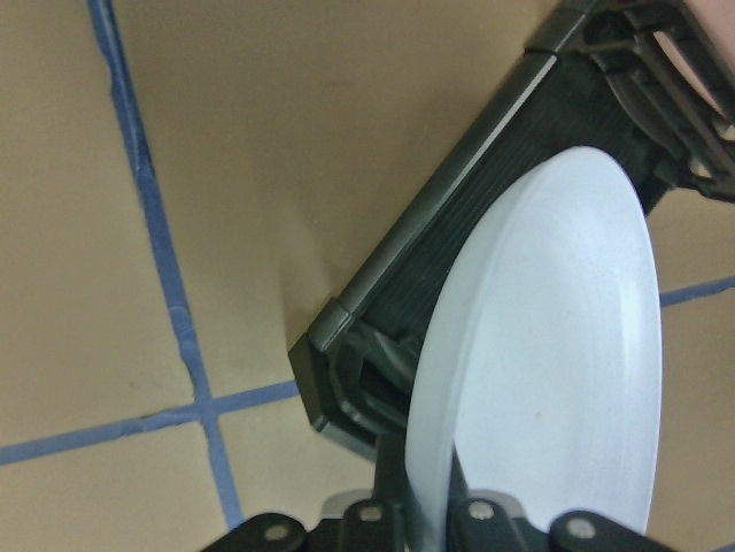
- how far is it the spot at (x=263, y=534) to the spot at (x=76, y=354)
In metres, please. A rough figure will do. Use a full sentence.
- In the real scene, the spot at (x=263, y=534) and the spot at (x=76, y=354) are separated by 0.19 m, point to point.
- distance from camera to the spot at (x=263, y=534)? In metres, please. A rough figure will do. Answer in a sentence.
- The distance between the camera and the spot at (x=263, y=534) comes out to 0.11 m.
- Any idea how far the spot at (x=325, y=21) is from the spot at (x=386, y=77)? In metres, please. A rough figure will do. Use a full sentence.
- Between the spot at (x=325, y=21) and the spot at (x=386, y=77), the distance is 0.04 m.
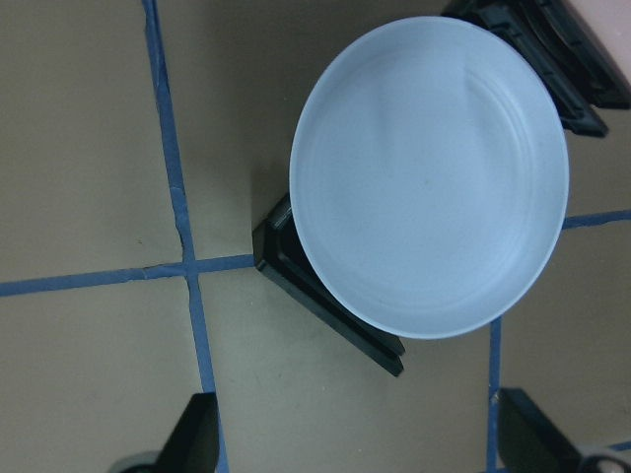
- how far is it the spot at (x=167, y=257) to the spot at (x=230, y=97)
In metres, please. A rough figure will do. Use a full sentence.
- In the real scene, the spot at (x=167, y=257) and the spot at (x=230, y=97) are separated by 0.12 m, point to point.
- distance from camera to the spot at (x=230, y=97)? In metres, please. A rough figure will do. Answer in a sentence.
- The distance between the camera and the spot at (x=230, y=97) comes out to 0.31 m.
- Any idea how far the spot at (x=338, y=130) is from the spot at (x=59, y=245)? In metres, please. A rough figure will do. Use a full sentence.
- Between the spot at (x=338, y=130) and the spot at (x=59, y=245), the distance is 0.21 m.
